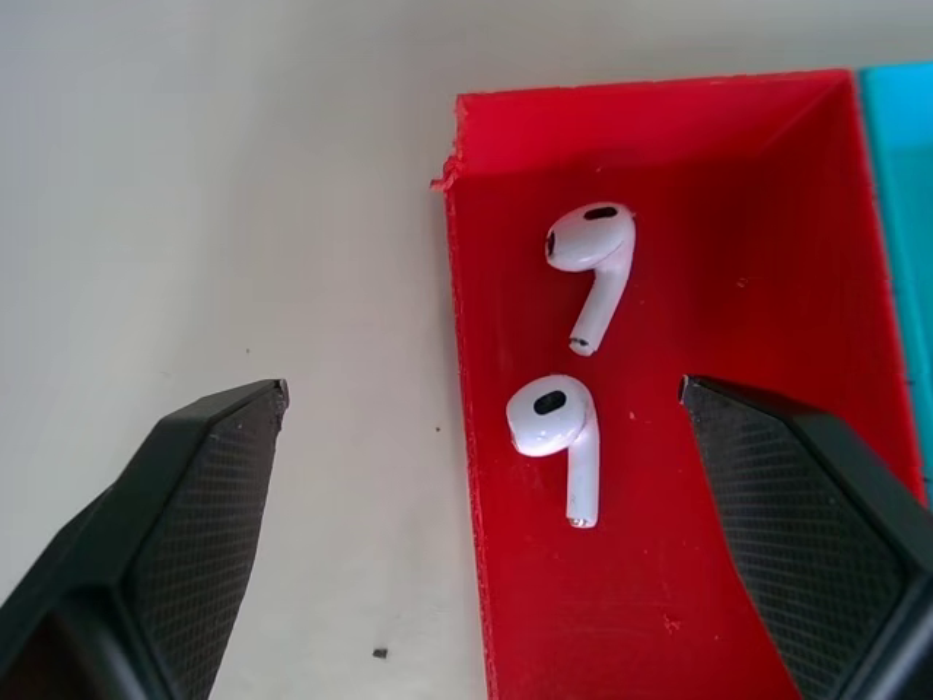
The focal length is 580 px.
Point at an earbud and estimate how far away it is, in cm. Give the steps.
Location: (594, 236)
Edge pixels: (590, 206), (590, 355)
Span in pixels = 355 - 206 = 149 px
True span: about 3.7 cm
Distance = focal length * true span / span in pixels = 580 * 3.7 / 149 = 14.4 cm
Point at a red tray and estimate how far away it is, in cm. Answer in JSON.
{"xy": [594, 627], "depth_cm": 13.7}
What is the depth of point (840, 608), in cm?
6.3
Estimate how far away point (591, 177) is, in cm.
15.2
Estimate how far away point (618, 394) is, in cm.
14.5
